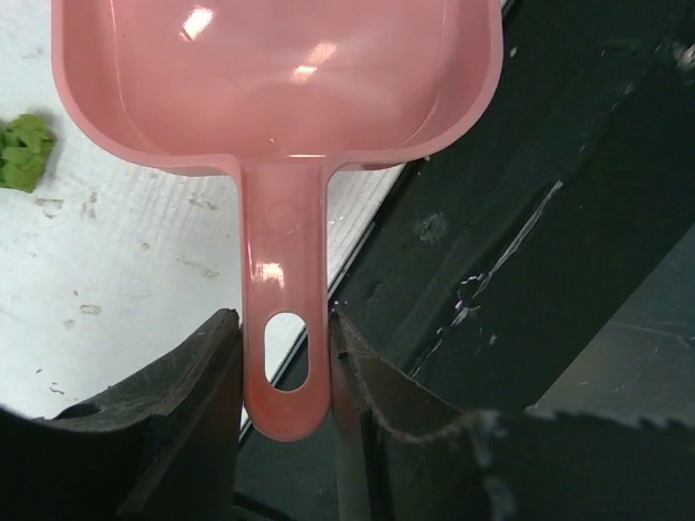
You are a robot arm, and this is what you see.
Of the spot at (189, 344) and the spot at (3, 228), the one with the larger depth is the spot at (3, 228).
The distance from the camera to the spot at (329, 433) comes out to 0.287 m.
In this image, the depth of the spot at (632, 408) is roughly 0.290 m.
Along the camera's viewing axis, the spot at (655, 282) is 0.261 m out.
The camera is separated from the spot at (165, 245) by 0.243 m.
